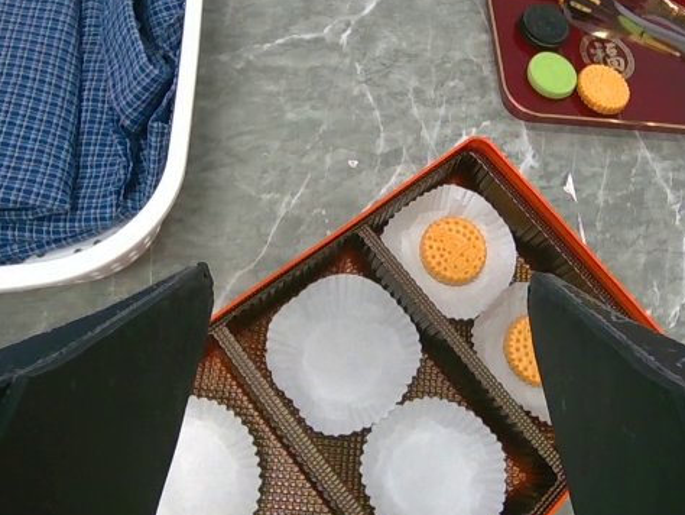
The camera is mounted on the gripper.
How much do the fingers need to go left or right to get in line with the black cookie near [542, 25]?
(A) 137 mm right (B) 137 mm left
(A) 137 mm right
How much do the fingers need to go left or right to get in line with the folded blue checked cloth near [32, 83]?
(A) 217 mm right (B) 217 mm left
(B) 217 mm left
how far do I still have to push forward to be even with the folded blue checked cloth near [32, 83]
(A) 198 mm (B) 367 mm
(A) 198 mm
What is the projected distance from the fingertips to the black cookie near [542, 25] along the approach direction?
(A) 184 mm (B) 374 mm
(B) 374 mm
